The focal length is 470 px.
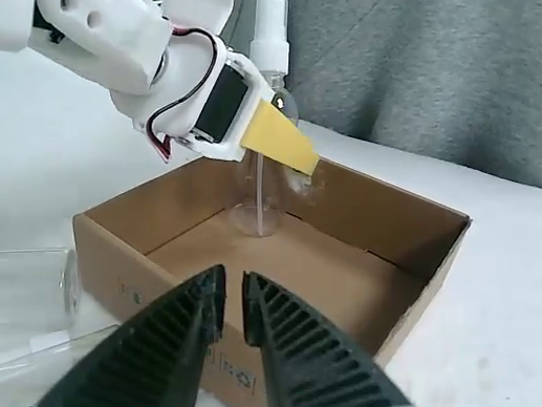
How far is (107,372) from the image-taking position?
91mm

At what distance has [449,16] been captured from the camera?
0.39 m

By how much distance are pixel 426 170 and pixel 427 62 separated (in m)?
0.09

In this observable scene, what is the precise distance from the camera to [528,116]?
0.39m

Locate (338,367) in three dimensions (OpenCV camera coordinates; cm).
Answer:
(1.4, 3.3, 9.5)

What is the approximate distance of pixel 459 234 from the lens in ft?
0.86

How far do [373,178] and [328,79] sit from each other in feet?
0.65

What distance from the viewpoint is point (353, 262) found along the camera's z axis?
30.9 centimetres

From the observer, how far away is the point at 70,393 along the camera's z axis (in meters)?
0.09

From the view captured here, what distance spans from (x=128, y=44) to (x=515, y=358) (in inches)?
9.81

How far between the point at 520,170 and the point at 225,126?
30.7cm

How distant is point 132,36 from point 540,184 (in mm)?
374

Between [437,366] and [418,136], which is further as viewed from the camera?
[418,136]

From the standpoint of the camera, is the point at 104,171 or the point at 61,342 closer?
the point at 61,342

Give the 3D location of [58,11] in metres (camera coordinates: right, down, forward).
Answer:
(-0.070, -0.063, 0.156)

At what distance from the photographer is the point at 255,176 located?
12.14 inches

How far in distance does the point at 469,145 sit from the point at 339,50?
0.14 m

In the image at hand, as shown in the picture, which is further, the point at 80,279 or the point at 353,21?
the point at 353,21

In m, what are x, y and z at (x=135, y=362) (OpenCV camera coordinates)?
(-0.028, 0.032, 0.095)

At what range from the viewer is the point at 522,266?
1.079ft

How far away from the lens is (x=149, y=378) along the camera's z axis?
9.0 cm
